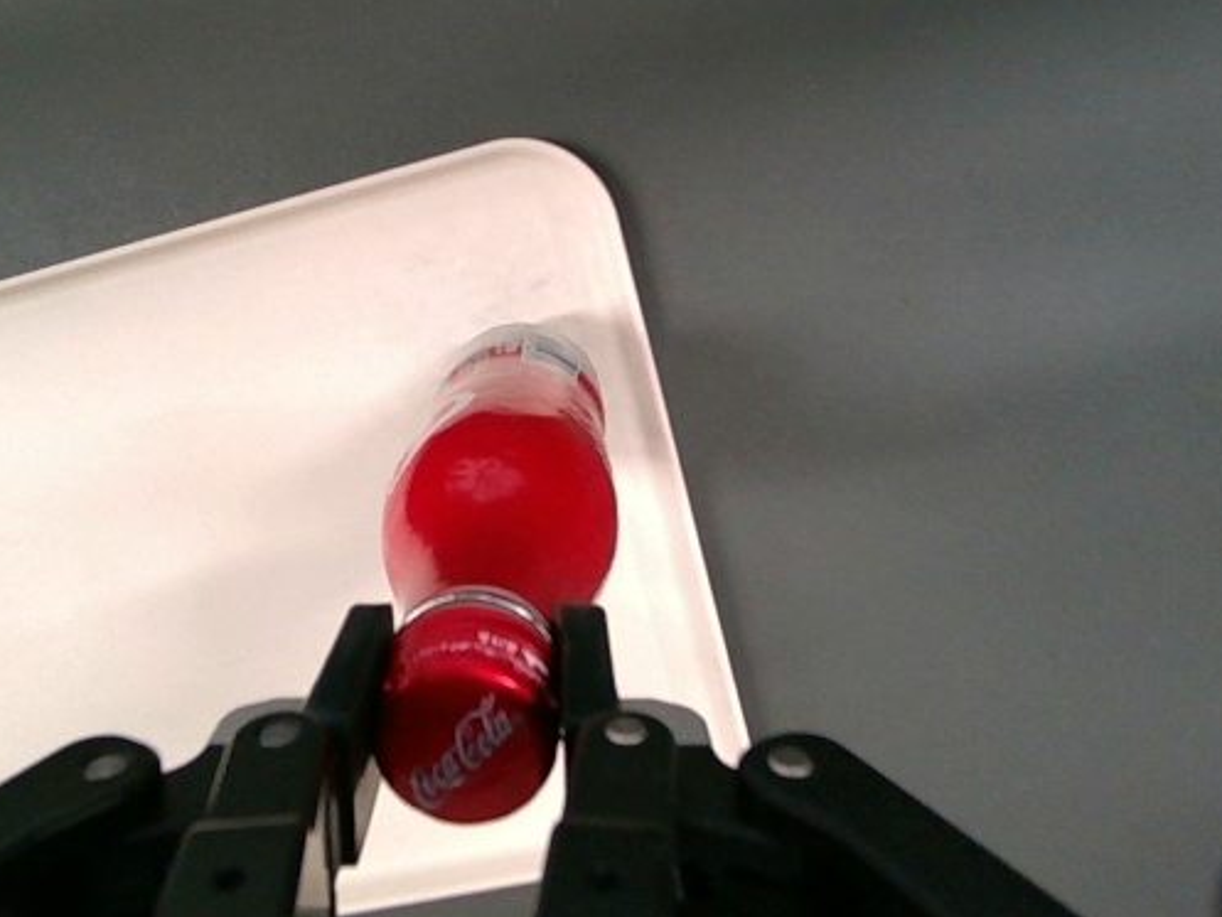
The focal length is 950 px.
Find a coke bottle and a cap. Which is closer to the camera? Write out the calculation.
Coke bottle: pixel (497, 537), depth ≈ 17.3 cm
Cap: pixel (470, 726), depth ≈ 12.9 cm
Compare the depths: 12.9 < 17.3
Closer to the camera: cap
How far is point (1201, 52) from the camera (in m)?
0.301
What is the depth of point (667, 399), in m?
0.331
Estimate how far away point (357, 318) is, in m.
0.334
